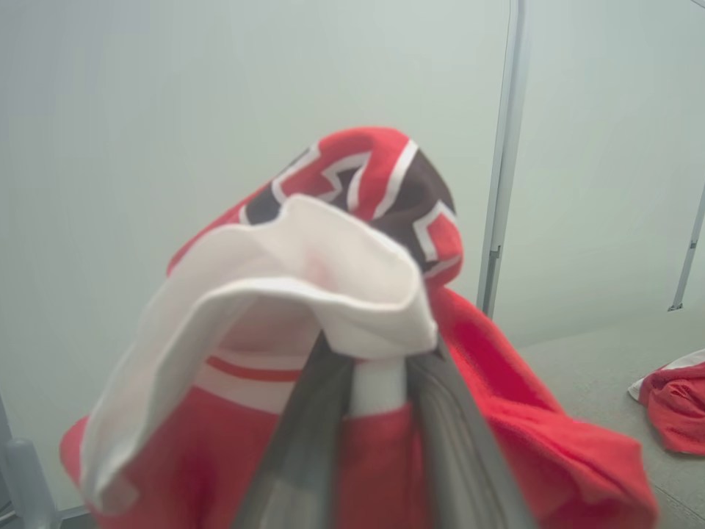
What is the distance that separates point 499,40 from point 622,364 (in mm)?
709

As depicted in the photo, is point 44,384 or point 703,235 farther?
point 703,235

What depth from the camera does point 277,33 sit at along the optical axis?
1.978 feet

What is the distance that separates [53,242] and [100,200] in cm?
9.1

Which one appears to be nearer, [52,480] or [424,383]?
[424,383]

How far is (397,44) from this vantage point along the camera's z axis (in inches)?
26.95

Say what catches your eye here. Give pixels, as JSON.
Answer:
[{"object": "cloth", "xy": [311, 308]}]

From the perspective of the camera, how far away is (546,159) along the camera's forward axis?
0.89 meters

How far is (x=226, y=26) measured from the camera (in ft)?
1.88

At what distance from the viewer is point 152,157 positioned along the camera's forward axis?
57.4cm

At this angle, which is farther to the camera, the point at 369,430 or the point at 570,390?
the point at 570,390

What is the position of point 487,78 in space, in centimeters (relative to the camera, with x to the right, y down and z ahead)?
(30.0, -41.2, 78.1)

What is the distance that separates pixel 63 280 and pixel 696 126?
176.6cm

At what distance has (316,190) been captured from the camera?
0.277ft

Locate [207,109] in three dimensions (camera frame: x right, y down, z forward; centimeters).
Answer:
(-22.5, -24.2, 58.8)

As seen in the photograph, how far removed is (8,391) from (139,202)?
0.35 m

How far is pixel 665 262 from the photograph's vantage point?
1.24m

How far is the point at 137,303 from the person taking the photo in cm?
61.1
